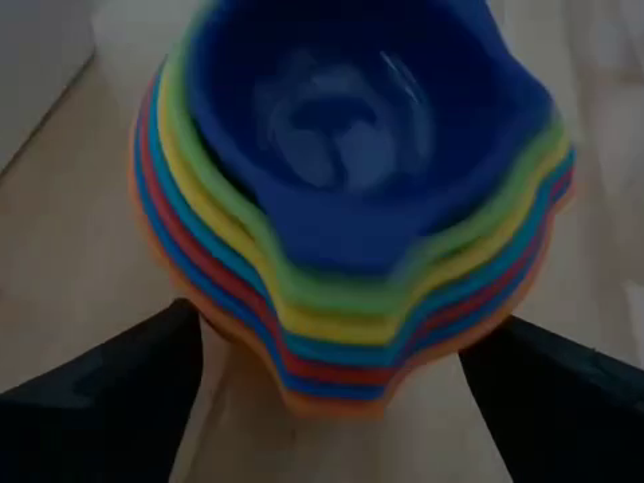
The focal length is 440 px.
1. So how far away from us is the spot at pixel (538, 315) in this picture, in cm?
Somewhere near 15.5cm.
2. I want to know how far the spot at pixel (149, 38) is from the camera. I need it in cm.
Looks like 19.2cm.
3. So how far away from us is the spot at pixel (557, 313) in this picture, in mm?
Approximately 158mm.
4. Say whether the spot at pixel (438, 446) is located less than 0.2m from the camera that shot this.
yes
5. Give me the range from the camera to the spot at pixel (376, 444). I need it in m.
Roughly 0.116m from the viewpoint.
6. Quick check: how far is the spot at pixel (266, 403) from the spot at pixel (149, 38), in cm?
The distance is about 16.7cm.
